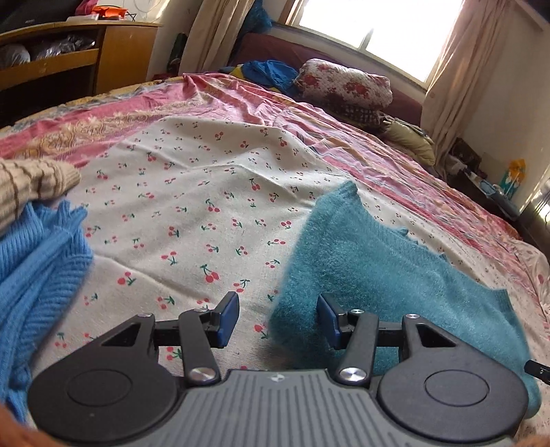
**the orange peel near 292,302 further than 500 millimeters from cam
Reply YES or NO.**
This photo doesn't show any orange peel.

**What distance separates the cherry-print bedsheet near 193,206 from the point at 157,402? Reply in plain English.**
The Euclidean distance from the cherry-print bedsheet near 193,206 to the point at 157,402 measures 221 millimeters.

